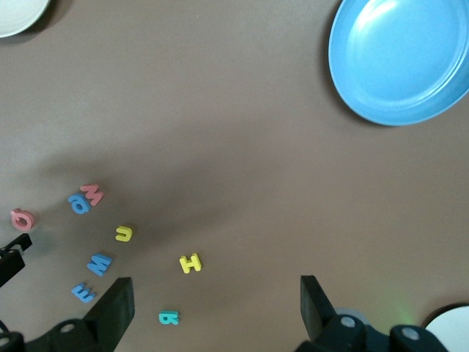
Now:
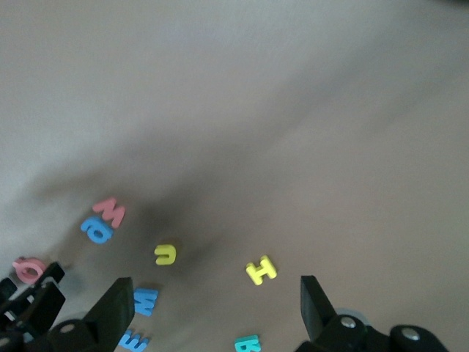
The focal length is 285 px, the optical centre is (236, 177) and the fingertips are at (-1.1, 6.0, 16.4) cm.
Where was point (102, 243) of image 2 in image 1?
[80, 213]
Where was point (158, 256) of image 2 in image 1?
[118, 233]
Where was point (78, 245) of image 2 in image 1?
[63, 211]
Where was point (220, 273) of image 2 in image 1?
[161, 258]
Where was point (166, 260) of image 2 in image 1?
[123, 238]
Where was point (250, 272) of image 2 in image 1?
[182, 262]
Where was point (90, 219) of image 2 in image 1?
[76, 195]
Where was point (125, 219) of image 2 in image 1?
[101, 201]
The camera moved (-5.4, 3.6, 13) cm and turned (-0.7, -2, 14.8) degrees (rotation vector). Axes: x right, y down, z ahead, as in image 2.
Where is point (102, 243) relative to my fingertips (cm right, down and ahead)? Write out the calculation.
Match in image 1: (80, 213)
Lens distortion: small
With the camera's turn undone = (80, 213) rotated by (0.7, 2, -14.8) degrees = (106, 246)
Disparity in x = 106 - 102 = 4 px, too small to triangulate
Estimated depth: about 33.2 cm
Right of the camera: about -15.8 cm
Down from the camera: about 7.8 cm
From the fingertips = (right, down, depth) - fingertips = (-15.8, 7.8, 33.2) - (-1.1, 6.0, 16.4) = (-14.7, 1.8, 16.8) cm
Between the fingers? no
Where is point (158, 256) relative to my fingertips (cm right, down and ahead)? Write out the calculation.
Match in image 1: (118, 233)
Lens distortion: small
With the camera's turn undone = (118, 233) rotated by (0.7, 2, -14.8) degrees = (147, 255)
Disparity in x = 147 - 158 = -11 px
Pixels from centre = 147 - 236 = -89 px
Depth = (focal length * move right - pixels from centre * move ahead) / disparity = (285 * (-5.4) - (-89) * 13) / (-11) = (-1539 - (-1157)) / (-11) = -382 / (-11) = 34.7 cm
Right of the camera = (x - centre x) * depth / focal length = (158 - 236) * 34.7 / 285 = -9.5 cm
Down from the camera = (y - centre y) * depth / focal length = (256 - 177) * 34.7 / 285 = 9.6 cm
From the fingertips = (right, down, depth) - fingertips = (-9.5, 9.6, 34.7) - (-1.1, 6.0, 16.4) = (-8.4, 3.6, 18.3) cm
Between the fingers? no
